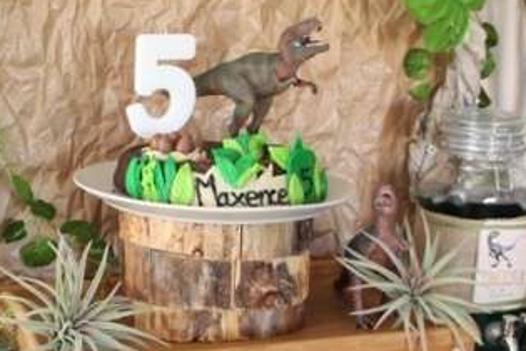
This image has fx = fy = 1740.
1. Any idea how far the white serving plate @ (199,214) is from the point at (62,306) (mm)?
They're about 162 millimetres apart.
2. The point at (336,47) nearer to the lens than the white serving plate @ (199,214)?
Nope.
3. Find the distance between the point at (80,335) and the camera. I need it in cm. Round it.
Depth: 168 centimetres.
